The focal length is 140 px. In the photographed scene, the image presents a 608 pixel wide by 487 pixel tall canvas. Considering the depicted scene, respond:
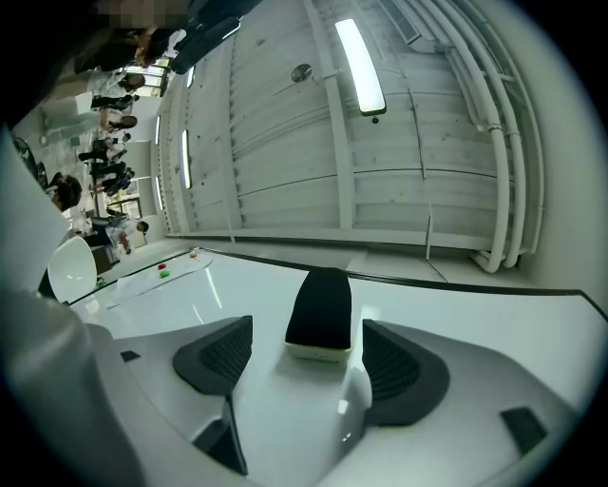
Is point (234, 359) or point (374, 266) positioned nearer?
point (234, 359)

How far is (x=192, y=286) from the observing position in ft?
0.774

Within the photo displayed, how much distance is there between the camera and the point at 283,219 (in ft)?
5.732

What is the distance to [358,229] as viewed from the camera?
45.90 inches

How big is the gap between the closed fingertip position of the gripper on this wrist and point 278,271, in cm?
17.8

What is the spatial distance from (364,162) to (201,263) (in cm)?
139.6

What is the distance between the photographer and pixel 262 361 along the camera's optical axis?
10.5 cm

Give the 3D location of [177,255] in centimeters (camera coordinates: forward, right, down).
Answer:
(45.8, -49.8, 3.1)

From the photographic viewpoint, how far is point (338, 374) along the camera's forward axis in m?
0.091

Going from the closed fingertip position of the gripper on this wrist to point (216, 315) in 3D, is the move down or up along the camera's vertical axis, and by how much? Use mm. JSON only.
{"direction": "down", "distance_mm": 37}

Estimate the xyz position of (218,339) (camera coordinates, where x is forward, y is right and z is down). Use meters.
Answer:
(0.054, -0.040, 0.042)

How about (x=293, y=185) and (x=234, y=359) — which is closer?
(x=234, y=359)

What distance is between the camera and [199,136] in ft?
6.989

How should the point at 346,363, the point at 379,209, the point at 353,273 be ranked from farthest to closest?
the point at 379,209 → the point at 353,273 → the point at 346,363

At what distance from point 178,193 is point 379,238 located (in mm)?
5331

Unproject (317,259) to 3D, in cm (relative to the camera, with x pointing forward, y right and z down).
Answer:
(130.7, 12.7, 10.9)

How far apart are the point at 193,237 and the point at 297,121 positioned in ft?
11.574

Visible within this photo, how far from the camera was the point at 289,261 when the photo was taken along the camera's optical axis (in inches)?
58.41

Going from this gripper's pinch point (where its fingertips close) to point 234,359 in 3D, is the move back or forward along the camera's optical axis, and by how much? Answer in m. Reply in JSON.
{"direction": "back", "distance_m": 0.044}

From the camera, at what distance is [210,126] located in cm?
190.5

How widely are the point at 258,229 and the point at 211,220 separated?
168.5 centimetres

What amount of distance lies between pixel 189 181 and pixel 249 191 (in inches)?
57.53

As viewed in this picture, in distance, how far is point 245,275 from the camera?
0.893ft

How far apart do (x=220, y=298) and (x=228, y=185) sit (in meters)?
2.233

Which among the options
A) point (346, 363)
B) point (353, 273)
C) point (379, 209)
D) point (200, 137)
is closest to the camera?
point (346, 363)

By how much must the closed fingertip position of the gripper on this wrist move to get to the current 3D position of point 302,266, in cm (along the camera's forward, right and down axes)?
(18.7, 0.4, -1.3)

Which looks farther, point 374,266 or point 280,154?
point 280,154
